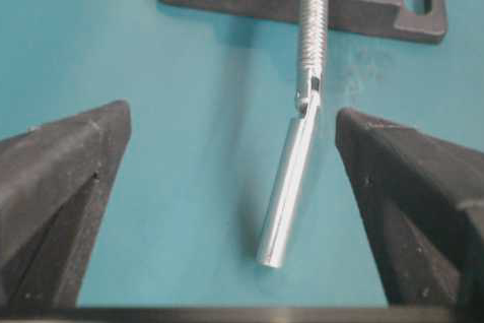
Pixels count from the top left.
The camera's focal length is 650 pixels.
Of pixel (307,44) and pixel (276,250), pixel (276,250) is lower.
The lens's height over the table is 0.273 m.
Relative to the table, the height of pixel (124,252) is 0.000 m.
